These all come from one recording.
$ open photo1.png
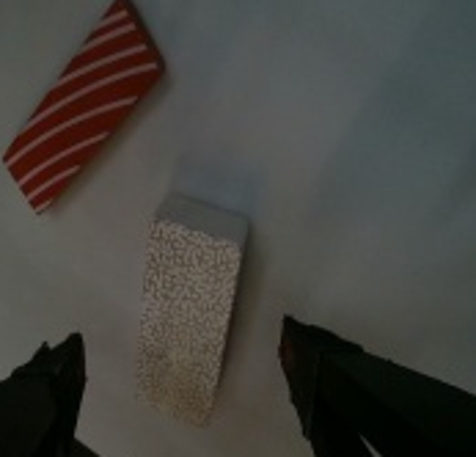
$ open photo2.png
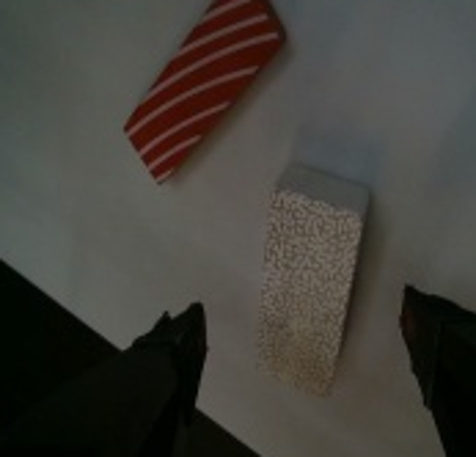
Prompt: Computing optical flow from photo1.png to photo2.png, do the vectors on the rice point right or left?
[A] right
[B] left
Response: [A] right

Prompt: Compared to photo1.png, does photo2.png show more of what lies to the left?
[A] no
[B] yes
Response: [B] yes

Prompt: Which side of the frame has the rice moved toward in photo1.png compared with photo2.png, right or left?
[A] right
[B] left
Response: [B] left

